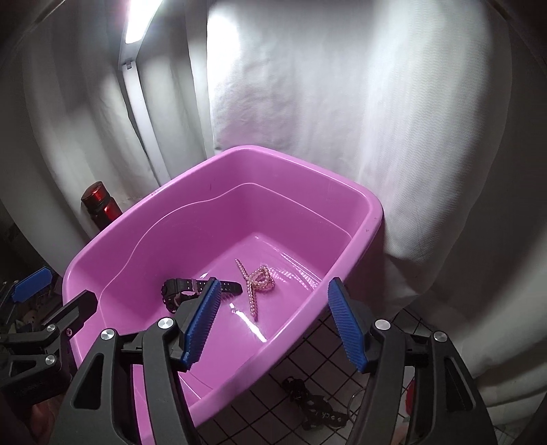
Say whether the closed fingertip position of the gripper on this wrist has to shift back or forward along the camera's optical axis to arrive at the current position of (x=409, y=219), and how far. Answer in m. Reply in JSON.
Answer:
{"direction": "forward", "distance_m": 0.029}

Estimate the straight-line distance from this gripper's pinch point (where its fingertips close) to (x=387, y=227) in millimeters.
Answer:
140

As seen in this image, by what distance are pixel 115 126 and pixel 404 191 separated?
1.626ft

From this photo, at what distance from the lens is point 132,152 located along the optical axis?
1.166 feet

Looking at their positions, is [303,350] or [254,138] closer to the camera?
[303,350]

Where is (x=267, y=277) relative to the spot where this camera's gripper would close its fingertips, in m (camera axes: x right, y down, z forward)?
(-0.012, 0.035, 0.206)

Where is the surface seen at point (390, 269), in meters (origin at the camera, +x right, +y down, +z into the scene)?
(0.131, 0.041, 0.212)

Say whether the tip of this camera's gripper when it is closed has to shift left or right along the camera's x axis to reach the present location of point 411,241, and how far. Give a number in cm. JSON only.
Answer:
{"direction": "right", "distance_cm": 12.6}

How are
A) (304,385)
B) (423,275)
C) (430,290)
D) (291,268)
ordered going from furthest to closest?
(291,268), (430,290), (304,385), (423,275)

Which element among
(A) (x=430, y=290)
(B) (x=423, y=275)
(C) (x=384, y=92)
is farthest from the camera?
(A) (x=430, y=290)

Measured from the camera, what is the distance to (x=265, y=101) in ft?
0.818

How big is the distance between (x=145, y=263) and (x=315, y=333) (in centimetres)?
28.4

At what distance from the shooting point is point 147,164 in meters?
0.399

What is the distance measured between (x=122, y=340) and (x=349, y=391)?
0.990 ft

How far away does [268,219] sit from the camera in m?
0.378

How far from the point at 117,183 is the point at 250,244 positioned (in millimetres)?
389

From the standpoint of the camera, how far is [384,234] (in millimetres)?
203

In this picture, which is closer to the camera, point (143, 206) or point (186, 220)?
point (143, 206)

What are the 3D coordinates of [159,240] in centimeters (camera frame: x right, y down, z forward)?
(-17.3, 1.1, 28.3)

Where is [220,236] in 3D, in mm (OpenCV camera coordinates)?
(-98, 6, 375)

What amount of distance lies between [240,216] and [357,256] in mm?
263

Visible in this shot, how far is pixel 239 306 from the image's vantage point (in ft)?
1.091

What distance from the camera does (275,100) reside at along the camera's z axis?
0.815ft

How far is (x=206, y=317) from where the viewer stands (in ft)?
0.293

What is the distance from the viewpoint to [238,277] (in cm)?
37.1

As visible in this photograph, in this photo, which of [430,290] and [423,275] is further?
[430,290]

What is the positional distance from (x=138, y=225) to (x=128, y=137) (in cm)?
23.8
